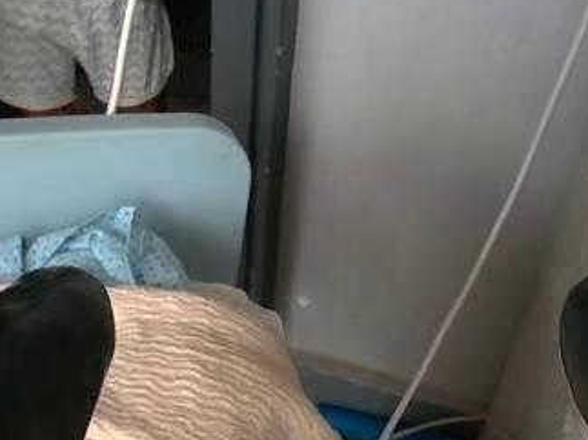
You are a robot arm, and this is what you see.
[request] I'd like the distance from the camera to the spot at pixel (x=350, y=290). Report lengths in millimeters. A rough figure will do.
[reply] 951 mm
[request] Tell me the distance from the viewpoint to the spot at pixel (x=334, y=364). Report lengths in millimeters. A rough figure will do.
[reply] 1014 mm
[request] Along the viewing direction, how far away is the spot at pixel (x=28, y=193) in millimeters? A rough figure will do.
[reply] 427 mm
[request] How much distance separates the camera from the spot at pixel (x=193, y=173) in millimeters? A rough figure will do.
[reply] 454 mm
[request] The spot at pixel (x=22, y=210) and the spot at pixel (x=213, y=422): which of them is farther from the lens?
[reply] The spot at pixel (x=22, y=210)
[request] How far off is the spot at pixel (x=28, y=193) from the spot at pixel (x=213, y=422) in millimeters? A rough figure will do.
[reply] 207 mm
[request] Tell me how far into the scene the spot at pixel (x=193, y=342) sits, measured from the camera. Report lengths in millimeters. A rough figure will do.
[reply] 324 mm
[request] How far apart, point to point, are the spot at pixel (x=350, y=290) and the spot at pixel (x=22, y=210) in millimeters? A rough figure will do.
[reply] 580 mm
